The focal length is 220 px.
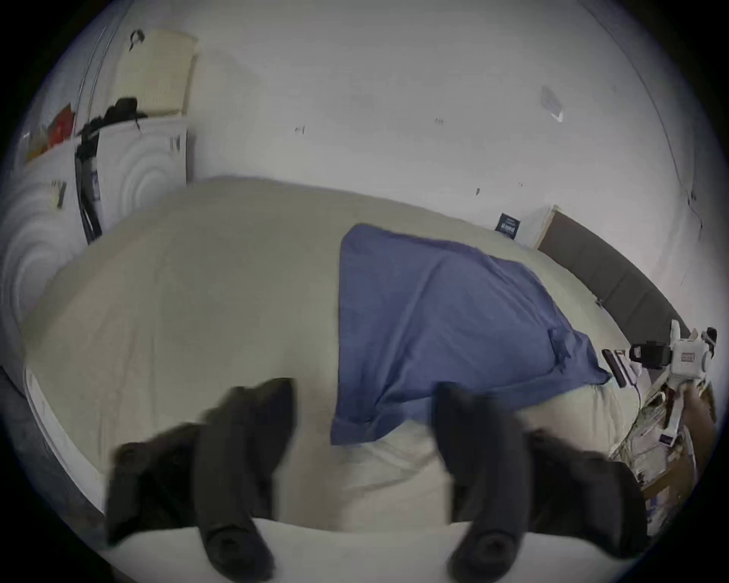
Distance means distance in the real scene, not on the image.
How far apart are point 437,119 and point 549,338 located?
103.3cm

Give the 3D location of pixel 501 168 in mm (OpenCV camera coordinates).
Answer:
(766, -694, 917)

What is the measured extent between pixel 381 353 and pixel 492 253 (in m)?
0.665

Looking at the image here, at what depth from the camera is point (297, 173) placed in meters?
0.936

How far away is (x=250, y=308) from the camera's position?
10.25 inches

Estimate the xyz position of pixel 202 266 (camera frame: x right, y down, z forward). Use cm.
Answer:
(-27.5, -4.5, 29.8)

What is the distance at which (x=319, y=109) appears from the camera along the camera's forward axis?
2.456ft

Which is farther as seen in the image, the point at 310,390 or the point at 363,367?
the point at 363,367

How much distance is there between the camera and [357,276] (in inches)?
14.55

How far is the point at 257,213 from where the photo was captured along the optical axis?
51.1cm

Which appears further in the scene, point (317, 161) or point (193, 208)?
point (317, 161)

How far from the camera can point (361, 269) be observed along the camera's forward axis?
15.30 inches

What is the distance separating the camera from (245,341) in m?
0.220

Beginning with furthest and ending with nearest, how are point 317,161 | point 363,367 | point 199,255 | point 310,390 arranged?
point 317,161, point 199,255, point 363,367, point 310,390

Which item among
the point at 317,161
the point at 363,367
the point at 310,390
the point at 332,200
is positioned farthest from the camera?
the point at 317,161

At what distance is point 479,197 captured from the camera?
103.0 cm

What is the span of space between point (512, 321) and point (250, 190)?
92.4 cm

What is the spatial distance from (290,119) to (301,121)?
57 mm

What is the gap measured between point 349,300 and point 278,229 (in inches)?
10.58

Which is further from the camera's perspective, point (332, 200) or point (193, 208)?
point (332, 200)

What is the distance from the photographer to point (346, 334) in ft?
0.885

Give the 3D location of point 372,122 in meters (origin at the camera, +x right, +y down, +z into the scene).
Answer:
(0.035, -0.793, 0.800)

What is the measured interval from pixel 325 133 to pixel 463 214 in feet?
2.795
